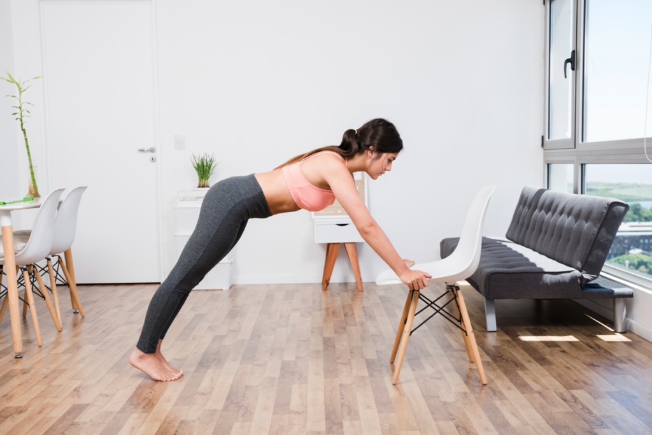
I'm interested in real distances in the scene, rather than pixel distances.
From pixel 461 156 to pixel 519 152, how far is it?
472mm

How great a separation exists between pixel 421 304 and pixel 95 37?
3345 mm

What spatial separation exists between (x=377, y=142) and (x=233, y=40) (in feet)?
9.61

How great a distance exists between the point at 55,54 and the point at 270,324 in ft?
9.81

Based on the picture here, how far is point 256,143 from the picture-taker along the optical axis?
17.0 ft

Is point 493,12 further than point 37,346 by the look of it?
Yes

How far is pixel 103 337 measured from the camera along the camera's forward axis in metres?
3.63

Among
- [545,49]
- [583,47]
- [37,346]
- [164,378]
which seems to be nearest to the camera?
[164,378]

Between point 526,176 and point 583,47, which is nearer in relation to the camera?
point 583,47

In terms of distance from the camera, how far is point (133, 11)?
515 centimetres

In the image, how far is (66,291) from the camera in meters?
5.08

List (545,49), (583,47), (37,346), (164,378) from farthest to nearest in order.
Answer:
(545,49)
(583,47)
(37,346)
(164,378)

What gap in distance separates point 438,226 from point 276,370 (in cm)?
260

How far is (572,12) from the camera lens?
4457 millimetres

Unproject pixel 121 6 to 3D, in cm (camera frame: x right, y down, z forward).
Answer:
(-163, -169, 514)

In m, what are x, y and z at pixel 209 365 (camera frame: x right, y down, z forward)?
(-0.57, 0.71, 3.11)

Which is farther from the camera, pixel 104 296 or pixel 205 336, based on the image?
pixel 104 296

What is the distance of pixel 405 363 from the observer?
308cm

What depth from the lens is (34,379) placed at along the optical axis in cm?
292

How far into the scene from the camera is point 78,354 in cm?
331

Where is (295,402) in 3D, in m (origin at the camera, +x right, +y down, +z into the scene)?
(-0.12, 0.75, 2.60)

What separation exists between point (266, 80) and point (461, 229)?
6.51 ft

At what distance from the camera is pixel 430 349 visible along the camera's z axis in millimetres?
3287
